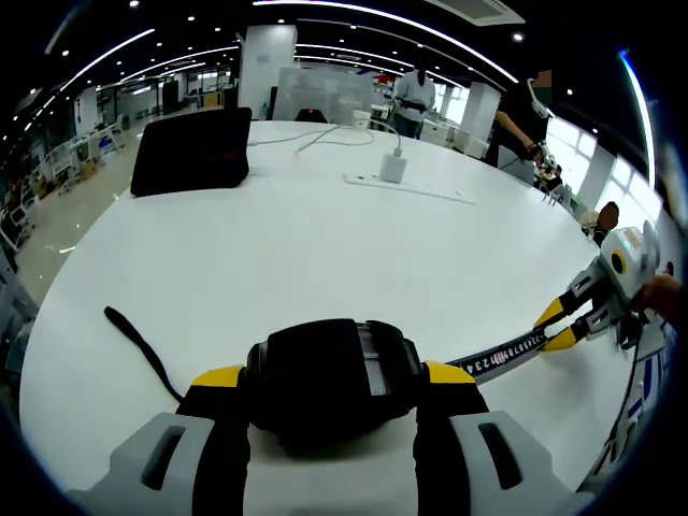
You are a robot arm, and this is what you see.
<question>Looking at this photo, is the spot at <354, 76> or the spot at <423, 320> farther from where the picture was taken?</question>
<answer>the spot at <354, 76></answer>
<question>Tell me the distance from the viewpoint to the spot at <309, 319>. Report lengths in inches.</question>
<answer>around 7.4 inches</answer>
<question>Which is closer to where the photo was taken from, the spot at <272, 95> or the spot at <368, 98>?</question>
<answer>the spot at <368, 98></answer>
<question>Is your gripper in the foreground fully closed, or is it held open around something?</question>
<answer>Held open around an object</answer>
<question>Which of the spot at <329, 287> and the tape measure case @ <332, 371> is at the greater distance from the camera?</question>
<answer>the spot at <329, 287></answer>
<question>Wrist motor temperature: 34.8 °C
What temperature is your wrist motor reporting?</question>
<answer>34.8 °C</answer>
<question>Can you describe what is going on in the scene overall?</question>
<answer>You are at a white table in a large office-like room, gripping a black object between two yellow-tipped fingers. Another gripper on the right holds a dark strip near its end. A black item and a white power strip sit farther back on the table, with people standing in the background.</answer>
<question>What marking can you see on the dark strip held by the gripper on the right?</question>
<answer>It has a row of white numbers printed along it.</answer>
